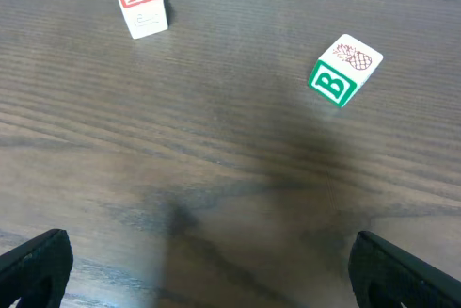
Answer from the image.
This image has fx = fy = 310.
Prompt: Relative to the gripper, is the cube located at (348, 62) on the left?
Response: No

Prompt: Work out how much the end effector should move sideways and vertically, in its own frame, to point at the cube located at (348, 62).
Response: Right: 9.0 centimeters; up: 3.1 centimeters

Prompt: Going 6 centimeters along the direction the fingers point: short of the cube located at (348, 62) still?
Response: Yes

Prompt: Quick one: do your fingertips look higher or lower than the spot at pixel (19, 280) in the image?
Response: Higher

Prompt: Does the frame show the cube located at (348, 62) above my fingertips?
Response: Yes

